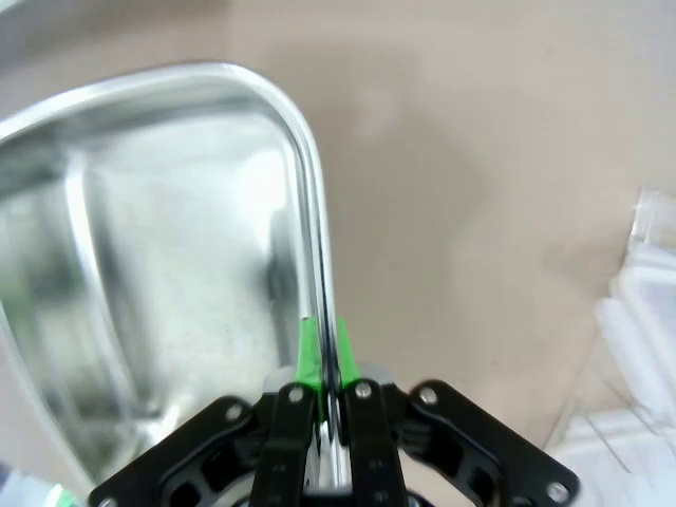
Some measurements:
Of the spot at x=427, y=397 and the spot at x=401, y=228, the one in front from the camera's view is the spot at x=427, y=397.
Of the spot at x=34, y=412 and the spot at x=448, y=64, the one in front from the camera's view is the spot at x=448, y=64.
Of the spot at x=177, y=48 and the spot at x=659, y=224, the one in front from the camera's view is the spot at x=177, y=48.
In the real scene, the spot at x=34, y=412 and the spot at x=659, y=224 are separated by 57 centimetres, point to point.
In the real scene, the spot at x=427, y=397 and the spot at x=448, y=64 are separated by 17 centimetres, point to point.
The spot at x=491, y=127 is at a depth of 20 centimetres.
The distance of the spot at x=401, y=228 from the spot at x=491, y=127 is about 8 centimetres.
